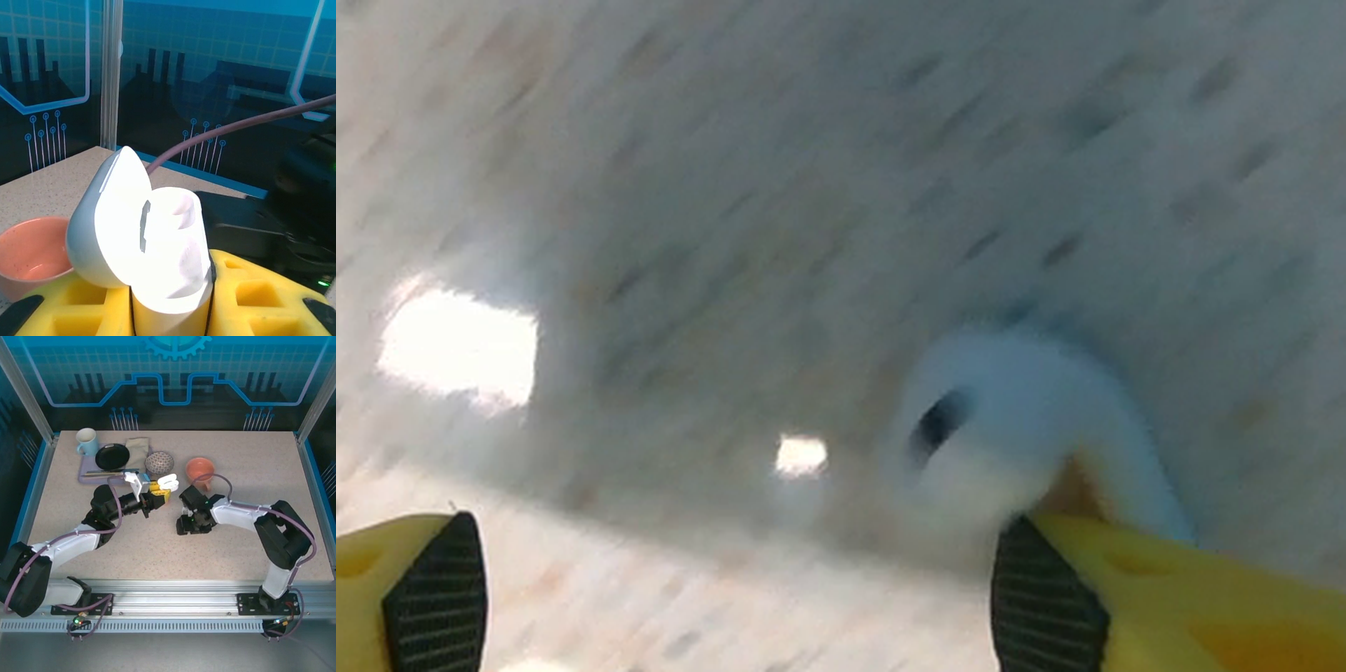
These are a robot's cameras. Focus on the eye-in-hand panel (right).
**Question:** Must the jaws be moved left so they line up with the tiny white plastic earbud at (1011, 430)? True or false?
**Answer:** False.

